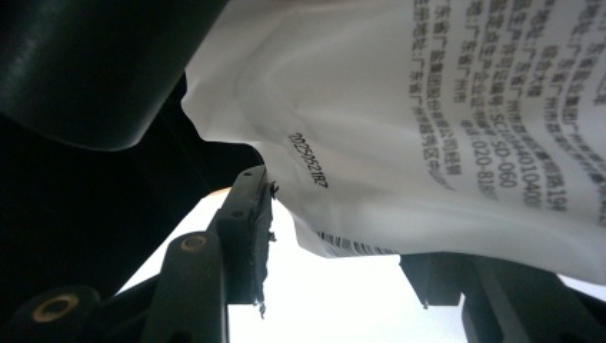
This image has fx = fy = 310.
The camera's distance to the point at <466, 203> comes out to 2.5 in.
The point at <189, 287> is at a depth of 2.4 in.
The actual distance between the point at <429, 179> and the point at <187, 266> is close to 2.2 in.
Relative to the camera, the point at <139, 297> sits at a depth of 2.5 in.
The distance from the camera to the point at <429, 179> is 2.6 in.
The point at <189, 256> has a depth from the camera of 2.8 in.
